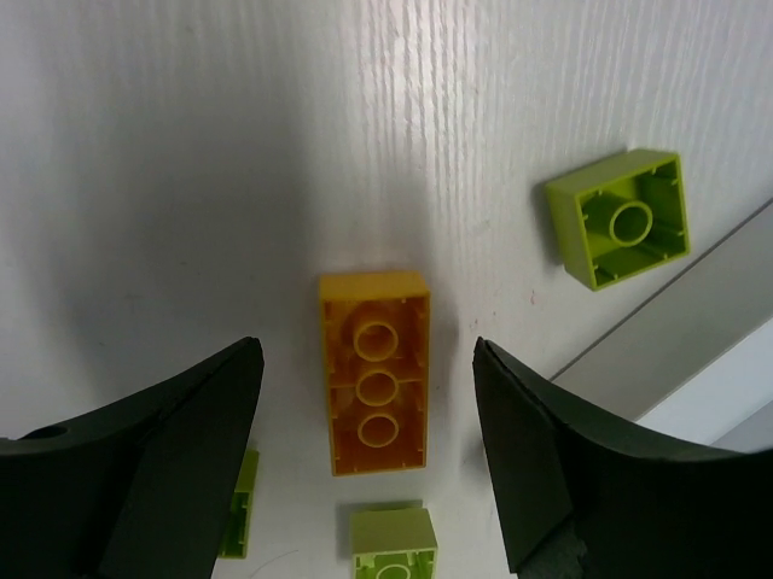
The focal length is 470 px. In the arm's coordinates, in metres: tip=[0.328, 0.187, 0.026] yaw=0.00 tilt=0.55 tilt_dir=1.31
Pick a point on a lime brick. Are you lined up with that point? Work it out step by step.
Lime brick: pixel (393, 538)
Spot straight below the gripper: (366, 349)
Error right in the picture ≈ 0.009 m
Error up in the picture ≈ -0.079 m
Picture right, in the arm's axes = (cos(yaw), sin(yaw)) = (cos(0.00), sin(0.00)) = (1.000, 0.000)
Picture up, in the arm's axes = (-sin(yaw), cos(yaw)) = (0.000, 1.000)
Move = error right × picture right + error up × picture up = 0.009 × (1.000, 0.000) + (-0.079) × (0.000, 1.000) = (0.009, -0.079) m
Goal = tip + move = (0.328, 0.187) + (0.009, -0.079) = (0.337, 0.108) m
Distance to move = √(0.009² + (-0.079)²) = 0.080 m
Lined up (within 0.02 m)? 0.080 ≥ 0.02, so no
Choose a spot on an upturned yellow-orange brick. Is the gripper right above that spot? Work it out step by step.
Upturned yellow-orange brick: pixel (375, 376)
Spot straight below the gripper: (366, 349)
Error right in the picture ≈ 0.002 m
Error up in the picture ≈ -0.007 m
Picture right, in the arm's axes = (cos(yaw), sin(yaw)) = (cos(0.00), sin(0.00)) = (1.000, 0.000)
Picture up, in the arm's axes = (-sin(yaw), cos(yaw)) = (0.000, 1.000)
Move = error right × picture right + error up × picture up = 0.002 × (1.000, 0.000) + (-0.007) × (0.000, 1.000) = (0.002, -0.007) m
Goal = tip + move = (0.328, 0.187) + (0.002, -0.007) = (0.330, 0.180) m
Distance to move = √(0.002² + (-0.007)²) = 0.007 m
Lined up (within 0.02 m)? 0.007 < 0.02, so yes
